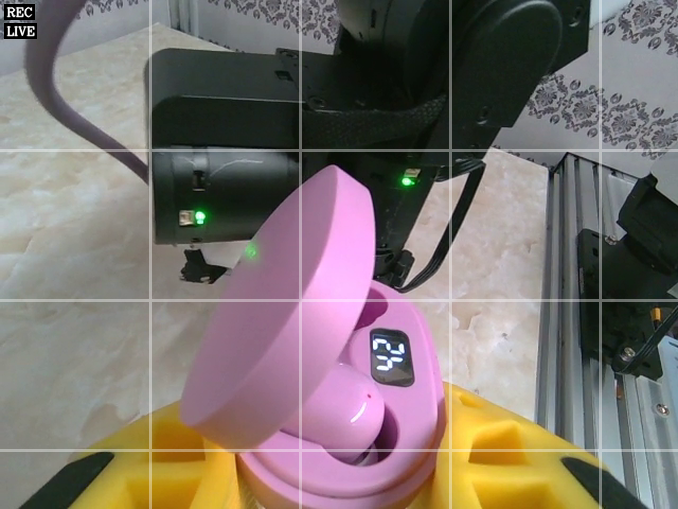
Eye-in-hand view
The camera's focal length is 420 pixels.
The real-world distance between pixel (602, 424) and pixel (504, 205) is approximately 283 mm.
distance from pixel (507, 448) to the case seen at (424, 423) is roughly 14 mm
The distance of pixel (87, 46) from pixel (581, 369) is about 778 mm.
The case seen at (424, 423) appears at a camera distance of 73 mm.
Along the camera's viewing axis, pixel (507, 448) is 68 mm out.
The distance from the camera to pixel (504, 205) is 534 mm.
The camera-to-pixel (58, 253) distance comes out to 356 mm.
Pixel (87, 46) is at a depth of 630 mm.
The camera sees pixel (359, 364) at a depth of 82 mm.
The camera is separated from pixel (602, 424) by 338 mm.
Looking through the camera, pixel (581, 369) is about 374 mm away.
